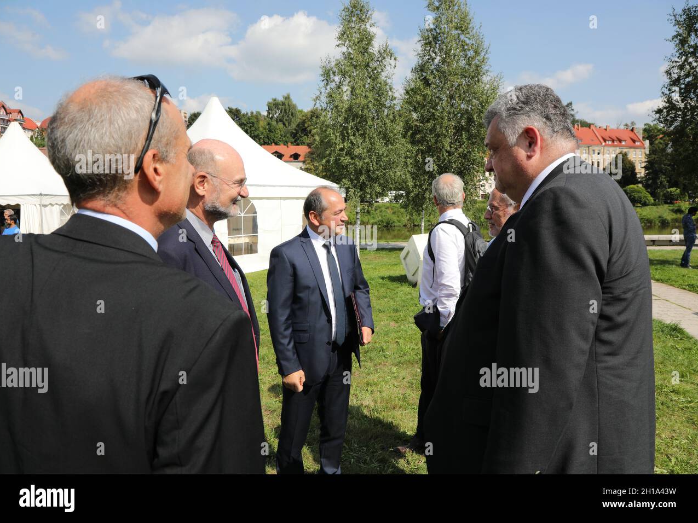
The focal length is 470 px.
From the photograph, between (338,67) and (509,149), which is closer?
(509,149)

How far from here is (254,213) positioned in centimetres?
1626

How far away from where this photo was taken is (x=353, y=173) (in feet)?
90.6

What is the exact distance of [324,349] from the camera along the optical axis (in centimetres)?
373

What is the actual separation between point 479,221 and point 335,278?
105ft

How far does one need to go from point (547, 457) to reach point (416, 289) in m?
11.2

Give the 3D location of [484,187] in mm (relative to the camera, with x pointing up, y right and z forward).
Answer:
(4815, 8835, 30916)

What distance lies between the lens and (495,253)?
181 cm

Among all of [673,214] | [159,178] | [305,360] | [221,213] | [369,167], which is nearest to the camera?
[159,178]

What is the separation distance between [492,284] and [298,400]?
7.77 ft

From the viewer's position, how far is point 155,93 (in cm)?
126

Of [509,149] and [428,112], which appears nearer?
[509,149]

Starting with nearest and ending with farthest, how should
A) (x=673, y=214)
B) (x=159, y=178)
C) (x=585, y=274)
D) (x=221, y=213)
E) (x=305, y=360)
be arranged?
(x=159, y=178), (x=585, y=274), (x=221, y=213), (x=305, y=360), (x=673, y=214)

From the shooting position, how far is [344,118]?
27311 mm

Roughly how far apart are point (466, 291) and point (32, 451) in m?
1.57

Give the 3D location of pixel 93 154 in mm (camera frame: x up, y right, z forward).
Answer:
(261, -620, 1144)

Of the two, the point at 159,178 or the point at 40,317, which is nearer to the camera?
the point at 40,317

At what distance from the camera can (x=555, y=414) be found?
1568 mm

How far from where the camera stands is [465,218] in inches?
175

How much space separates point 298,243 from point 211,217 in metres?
1.09

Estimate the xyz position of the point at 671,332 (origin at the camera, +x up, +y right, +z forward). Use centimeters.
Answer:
(-125, 565, 831)

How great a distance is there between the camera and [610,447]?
5.45ft

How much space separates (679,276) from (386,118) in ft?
58.3
